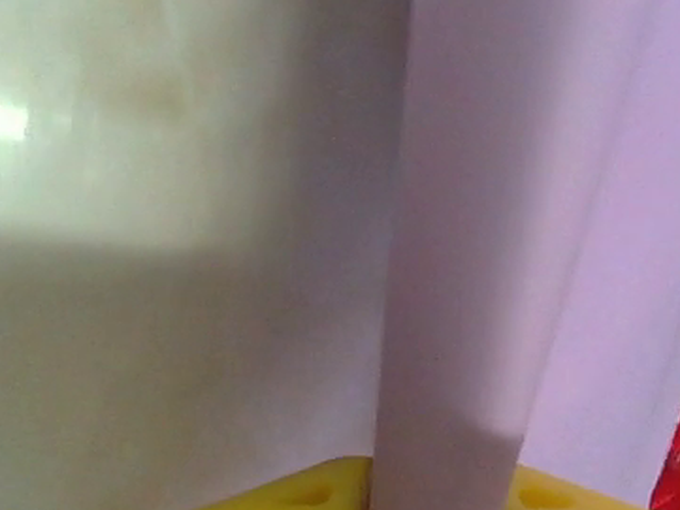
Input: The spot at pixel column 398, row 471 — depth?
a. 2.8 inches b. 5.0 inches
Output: a. 2.8 inches
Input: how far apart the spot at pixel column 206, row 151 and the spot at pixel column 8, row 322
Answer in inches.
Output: 1.0 inches
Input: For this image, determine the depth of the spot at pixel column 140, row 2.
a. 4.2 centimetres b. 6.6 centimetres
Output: b. 6.6 centimetres
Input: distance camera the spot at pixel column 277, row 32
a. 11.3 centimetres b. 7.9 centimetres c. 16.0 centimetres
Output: b. 7.9 centimetres
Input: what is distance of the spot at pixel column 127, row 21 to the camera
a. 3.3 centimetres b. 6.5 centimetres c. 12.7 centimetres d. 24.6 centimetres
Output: b. 6.5 centimetres
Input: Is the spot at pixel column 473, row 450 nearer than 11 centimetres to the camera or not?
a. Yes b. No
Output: a. Yes
